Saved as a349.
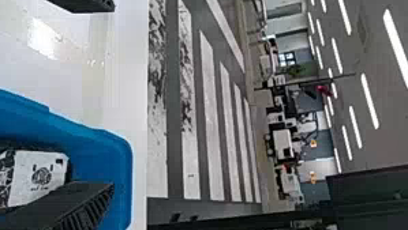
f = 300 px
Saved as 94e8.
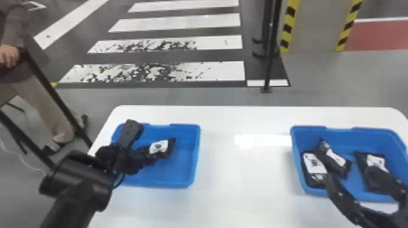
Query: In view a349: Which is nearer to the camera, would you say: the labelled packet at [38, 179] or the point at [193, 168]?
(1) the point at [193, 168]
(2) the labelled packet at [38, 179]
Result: 2
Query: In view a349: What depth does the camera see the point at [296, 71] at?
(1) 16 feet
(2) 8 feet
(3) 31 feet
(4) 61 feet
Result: 3
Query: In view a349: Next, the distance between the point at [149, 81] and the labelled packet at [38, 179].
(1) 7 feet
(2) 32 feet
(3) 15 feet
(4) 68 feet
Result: 1
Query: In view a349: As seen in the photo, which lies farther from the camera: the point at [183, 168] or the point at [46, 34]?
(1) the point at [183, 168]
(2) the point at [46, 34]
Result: 1
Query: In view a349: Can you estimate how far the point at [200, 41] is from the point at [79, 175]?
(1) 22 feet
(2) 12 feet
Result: 2
